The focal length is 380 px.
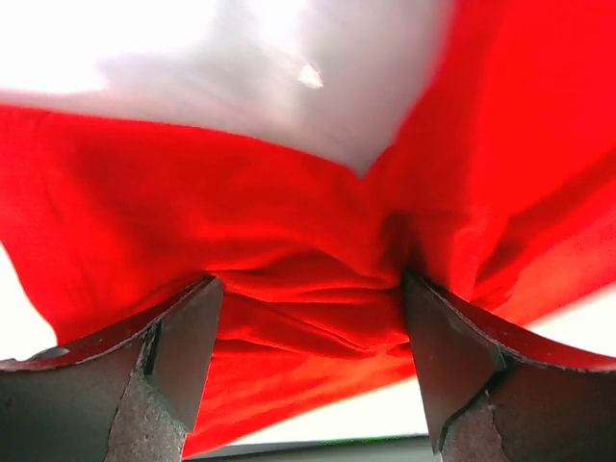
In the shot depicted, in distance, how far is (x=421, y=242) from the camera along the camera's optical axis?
13.5cm

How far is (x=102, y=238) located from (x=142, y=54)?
0.206 ft

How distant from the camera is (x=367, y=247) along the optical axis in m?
0.137

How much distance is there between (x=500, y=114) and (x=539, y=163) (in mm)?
25

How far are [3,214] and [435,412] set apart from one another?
140 millimetres

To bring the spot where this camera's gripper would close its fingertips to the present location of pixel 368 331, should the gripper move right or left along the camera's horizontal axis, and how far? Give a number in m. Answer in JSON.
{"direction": "right", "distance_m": 0.025}

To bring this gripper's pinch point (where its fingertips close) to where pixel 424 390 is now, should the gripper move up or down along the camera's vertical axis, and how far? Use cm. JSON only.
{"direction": "down", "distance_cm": 3.1}

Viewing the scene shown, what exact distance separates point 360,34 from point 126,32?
5.7cm

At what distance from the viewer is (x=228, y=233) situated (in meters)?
0.129

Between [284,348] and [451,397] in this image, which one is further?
[284,348]

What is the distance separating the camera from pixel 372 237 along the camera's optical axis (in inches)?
5.31

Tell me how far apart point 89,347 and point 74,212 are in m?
0.057

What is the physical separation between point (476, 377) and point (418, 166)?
6.6 centimetres

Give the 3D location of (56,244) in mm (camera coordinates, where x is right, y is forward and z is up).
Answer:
(-83, 121, -4)

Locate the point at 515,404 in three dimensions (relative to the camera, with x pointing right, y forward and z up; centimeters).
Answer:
(3.5, 6.5, -3.0)

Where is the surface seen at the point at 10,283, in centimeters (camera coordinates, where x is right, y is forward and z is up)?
(-10.3, 12.6, -1.7)

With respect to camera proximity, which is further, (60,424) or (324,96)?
(324,96)

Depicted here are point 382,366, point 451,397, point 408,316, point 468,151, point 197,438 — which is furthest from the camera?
point 197,438

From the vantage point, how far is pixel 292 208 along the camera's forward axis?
0.125 metres

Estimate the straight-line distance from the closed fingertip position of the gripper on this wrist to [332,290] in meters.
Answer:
0.010

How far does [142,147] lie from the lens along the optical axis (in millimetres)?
106

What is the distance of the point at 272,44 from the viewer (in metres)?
0.096

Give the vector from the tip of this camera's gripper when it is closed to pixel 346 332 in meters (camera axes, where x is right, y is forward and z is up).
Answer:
(0.016, 0.011, -0.024)

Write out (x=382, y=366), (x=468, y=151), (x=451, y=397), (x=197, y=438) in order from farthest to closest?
(x=197, y=438) → (x=382, y=366) → (x=468, y=151) → (x=451, y=397)

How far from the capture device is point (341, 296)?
0.152 metres

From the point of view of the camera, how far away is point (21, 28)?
0.269ft

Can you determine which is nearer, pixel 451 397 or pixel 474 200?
pixel 451 397
